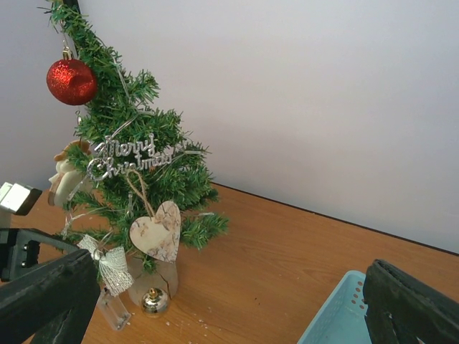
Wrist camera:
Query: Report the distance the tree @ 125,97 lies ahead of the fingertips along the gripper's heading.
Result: 27.2cm
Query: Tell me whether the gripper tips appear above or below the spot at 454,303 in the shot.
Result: Above
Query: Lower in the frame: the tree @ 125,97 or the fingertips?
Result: The fingertips
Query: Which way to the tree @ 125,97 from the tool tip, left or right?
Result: Left
